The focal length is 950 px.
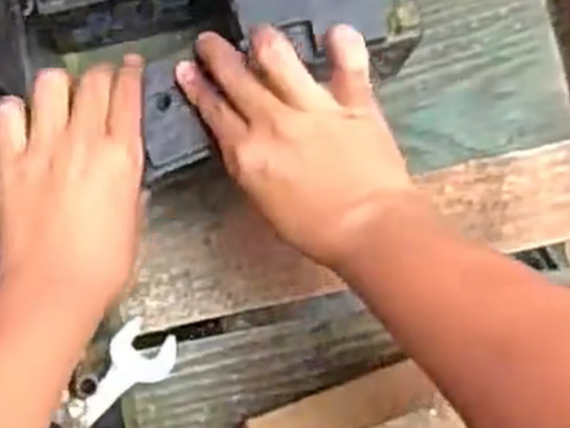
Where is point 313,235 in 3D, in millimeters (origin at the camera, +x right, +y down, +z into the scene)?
(13, 12, 522)

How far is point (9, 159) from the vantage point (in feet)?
1.618

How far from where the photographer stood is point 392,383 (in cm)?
62.6

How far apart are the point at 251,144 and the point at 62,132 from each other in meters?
0.102

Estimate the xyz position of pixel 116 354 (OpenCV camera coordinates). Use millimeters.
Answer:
(-116, 97, 639)

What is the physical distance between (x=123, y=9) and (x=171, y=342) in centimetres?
22.8

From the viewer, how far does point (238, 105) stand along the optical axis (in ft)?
1.737

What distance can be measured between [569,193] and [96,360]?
1.124ft

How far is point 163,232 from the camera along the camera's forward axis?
666 mm

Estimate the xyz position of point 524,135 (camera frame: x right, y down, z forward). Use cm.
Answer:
(15.9, -5.2, 69.8)

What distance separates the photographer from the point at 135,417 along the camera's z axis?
648mm

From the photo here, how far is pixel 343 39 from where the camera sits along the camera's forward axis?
50.4 centimetres

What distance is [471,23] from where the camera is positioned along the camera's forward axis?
0.706m

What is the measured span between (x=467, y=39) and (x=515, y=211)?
12.5 centimetres

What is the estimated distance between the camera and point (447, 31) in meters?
0.704

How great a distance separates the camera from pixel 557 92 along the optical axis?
0.703 metres
